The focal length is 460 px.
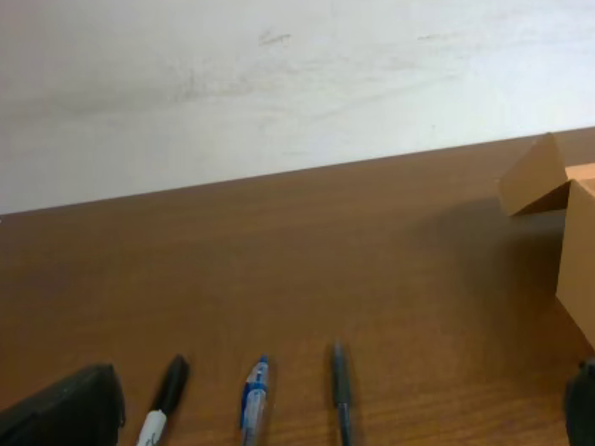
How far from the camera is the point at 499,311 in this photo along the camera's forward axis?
0.33m

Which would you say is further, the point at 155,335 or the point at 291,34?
the point at 291,34

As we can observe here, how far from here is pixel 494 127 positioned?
1.925ft

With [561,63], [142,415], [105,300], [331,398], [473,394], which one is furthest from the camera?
[561,63]

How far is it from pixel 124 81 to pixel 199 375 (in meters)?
0.40

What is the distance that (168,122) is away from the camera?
60.6cm

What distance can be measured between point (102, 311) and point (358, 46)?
397 mm

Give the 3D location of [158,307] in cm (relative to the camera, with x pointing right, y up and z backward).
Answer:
(-12.0, -7.4, -42.1)

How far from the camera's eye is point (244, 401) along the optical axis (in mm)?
304

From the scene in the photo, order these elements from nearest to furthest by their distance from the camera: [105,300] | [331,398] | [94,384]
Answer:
[94,384], [331,398], [105,300]

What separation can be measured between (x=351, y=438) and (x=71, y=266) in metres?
0.38

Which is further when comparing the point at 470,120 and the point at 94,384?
the point at 470,120

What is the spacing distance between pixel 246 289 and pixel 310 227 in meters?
0.11

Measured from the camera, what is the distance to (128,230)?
56.5 centimetres

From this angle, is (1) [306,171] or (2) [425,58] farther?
(1) [306,171]

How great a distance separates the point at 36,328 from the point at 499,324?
0.39 metres

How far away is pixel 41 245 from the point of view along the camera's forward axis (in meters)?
0.57

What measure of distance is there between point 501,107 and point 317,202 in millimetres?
275

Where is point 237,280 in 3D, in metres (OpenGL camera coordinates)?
(-0.053, -0.053, -0.434)

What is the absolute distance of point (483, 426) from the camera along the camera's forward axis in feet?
0.84

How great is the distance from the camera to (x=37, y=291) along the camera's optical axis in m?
0.48

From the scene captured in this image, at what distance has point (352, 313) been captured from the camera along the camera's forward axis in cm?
36.3

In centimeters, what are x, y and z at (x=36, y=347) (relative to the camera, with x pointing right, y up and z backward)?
(-21.4, -10.3, -40.5)
